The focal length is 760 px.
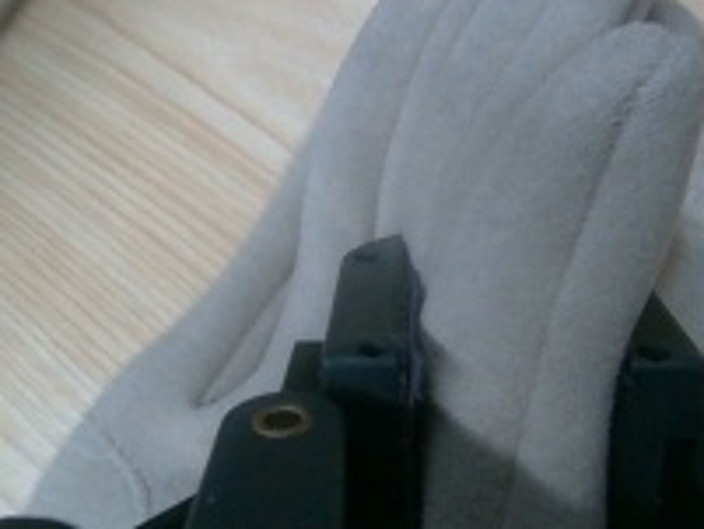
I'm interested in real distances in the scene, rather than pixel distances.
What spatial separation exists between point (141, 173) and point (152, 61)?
0.102 feet

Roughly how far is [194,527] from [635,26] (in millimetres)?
68

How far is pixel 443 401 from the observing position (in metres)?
0.081

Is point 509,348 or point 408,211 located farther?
point 408,211

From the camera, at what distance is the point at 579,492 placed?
3.01 inches

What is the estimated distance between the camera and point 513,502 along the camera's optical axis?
78mm

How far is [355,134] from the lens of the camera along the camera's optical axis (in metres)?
0.123

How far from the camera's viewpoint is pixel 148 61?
0.624 ft

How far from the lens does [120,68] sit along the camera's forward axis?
0.631ft

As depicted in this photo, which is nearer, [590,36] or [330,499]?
[330,499]

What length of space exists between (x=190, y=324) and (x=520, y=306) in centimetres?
8.7

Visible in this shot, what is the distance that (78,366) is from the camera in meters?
0.166

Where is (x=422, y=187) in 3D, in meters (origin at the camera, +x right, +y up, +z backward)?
(0.010, 0.010, -0.102)

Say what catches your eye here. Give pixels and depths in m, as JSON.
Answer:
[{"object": "beige glove", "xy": [541, 75], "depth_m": 0.089}]

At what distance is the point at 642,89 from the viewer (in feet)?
0.254

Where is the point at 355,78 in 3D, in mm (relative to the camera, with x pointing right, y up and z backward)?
(1, 30, -125)

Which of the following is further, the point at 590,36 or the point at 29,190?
the point at 29,190

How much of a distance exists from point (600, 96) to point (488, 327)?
0.027 meters
